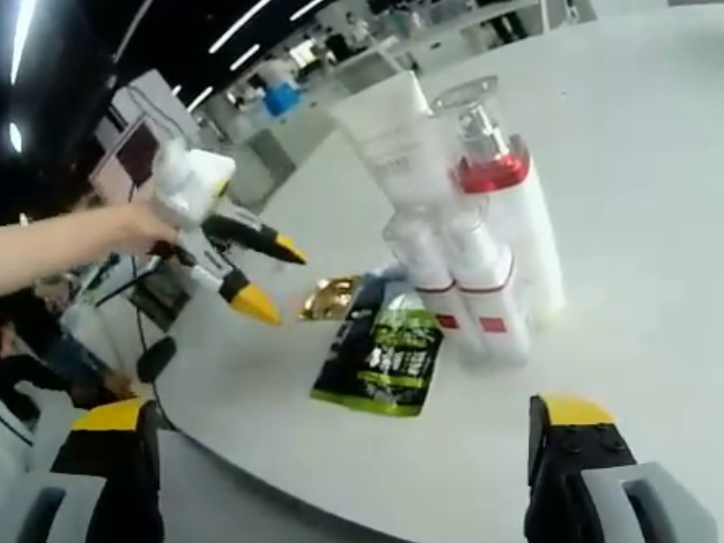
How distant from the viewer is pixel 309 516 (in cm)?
20.5

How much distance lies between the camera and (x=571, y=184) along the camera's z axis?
300 mm

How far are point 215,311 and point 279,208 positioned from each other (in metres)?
0.311

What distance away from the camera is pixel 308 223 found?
59.9 centimetres

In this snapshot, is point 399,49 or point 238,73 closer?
point 399,49

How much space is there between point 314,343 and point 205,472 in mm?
183

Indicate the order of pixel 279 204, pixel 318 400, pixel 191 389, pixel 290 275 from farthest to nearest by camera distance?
pixel 279 204, pixel 290 275, pixel 191 389, pixel 318 400

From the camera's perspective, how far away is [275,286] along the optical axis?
0.490 m

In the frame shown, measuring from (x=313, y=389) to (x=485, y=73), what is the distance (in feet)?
2.664

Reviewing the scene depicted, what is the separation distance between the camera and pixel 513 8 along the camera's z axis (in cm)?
172.2

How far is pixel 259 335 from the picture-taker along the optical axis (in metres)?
0.419

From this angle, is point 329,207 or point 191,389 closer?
point 191,389

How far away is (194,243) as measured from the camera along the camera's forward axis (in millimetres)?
315

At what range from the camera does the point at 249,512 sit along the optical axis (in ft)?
0.744

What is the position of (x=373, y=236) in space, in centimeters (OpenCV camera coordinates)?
(1.5, -4.5, 44.5)

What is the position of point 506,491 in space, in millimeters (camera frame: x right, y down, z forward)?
(84, 127, 156)

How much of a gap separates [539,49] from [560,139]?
0.545 m

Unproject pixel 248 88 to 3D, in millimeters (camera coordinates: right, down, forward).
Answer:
(-1625, -2648, 4302)

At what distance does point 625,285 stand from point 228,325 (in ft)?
1.594

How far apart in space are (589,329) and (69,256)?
47.7 centimetres

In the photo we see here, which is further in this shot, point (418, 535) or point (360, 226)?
point (360, 226)

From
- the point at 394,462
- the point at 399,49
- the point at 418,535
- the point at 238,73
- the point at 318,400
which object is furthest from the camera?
the point at 238,73

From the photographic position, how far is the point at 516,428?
182 millimetres
